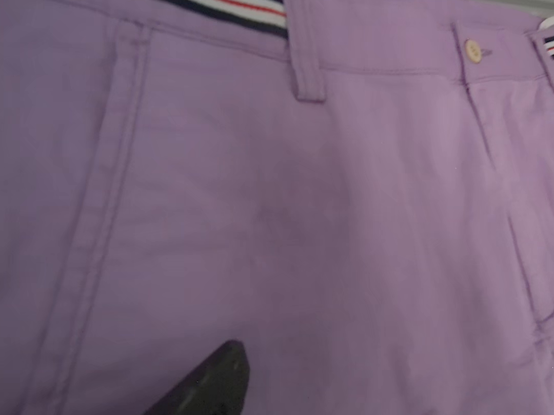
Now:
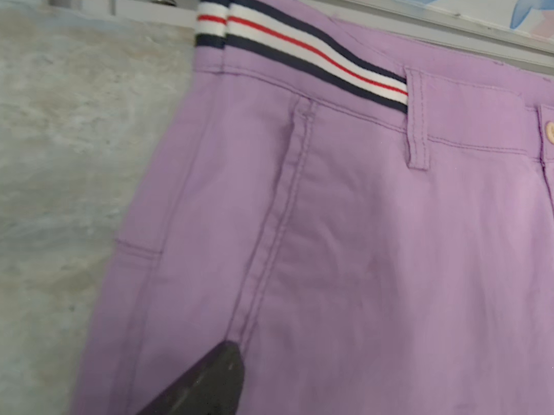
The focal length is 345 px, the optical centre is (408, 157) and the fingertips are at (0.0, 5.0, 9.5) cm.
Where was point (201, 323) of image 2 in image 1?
out of view
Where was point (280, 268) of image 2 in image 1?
[122, 233]
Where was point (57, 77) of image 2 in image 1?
out of view
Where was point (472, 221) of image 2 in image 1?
[388, 152]
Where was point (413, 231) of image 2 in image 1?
[312, 170]
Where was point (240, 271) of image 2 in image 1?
[57, 244]
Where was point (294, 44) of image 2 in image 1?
out of view
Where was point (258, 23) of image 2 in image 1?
out of view
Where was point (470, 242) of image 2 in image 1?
[387, 174]
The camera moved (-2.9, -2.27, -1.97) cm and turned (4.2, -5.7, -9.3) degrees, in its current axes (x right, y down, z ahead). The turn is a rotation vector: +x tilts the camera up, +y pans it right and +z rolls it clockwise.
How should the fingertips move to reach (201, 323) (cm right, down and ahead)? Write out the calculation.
Same point in image 1: out of view, so can't triangulate
Depth ≈ 10.9 cm
Right of the camera ≈ -6.5 cm
Down from the camera ≈ 4.9 cm
From the fingertips = (right, down, depth) - fingertips = (-6.5, 4.9, 10.9) - (0.0, 5.0, 9.5) = (-6.5, -0.1, 1.4) cm
Is that point where the fingertips would close? no
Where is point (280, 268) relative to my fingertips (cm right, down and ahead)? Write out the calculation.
Same point in image 1: (122, 233)
Lens distortion: small
Without the rotation = (122, 233) rotated by (-4.2, 5.7, 9.3) degrees = (163, 211)
Disparity in x = 163 - 280 = -117 px
Pixels from centre = 163 - 408 = -245 px
Depth = (focal length * move right - pixels from centre * move ahead) / disparity = (345 * (-2.9) - (-245) * (-1.97)) / (-117) = (-1000.5 - 482.65) / (-117) = -1483.15 / (-117) = 12.7 cm
Right of the camera ≈ -4.6 cm
Down from the camera ≈ 3.8 cm
From the fingertips = (right, down, depth) - fingertips = (-4.6, 3.8, 12.7) - (0.0, 5.0, 9.5) = (-4.6, -1.2, 3.2) cm
Is that point where the fingertips would close? no
